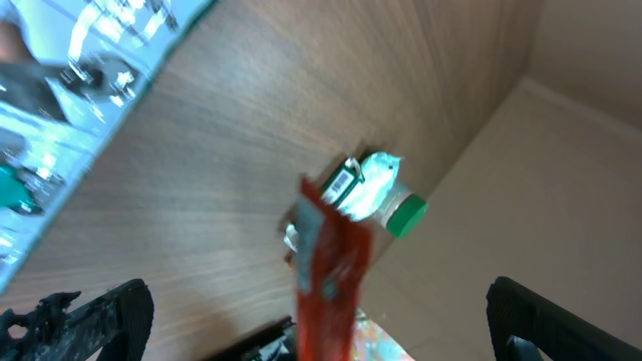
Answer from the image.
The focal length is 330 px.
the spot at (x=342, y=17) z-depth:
22.8 cm
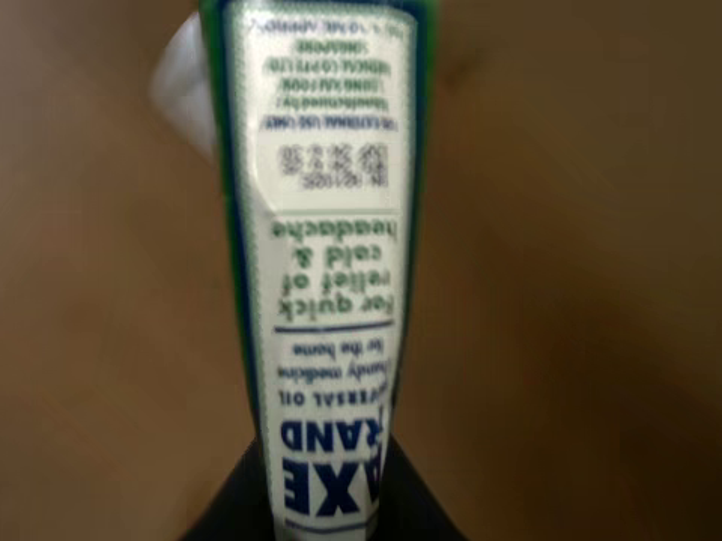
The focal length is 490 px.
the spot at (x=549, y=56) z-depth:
35.7 cm
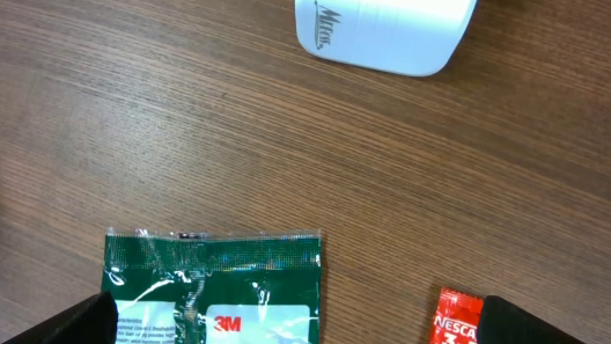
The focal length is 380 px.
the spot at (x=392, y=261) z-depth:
22.5 cm
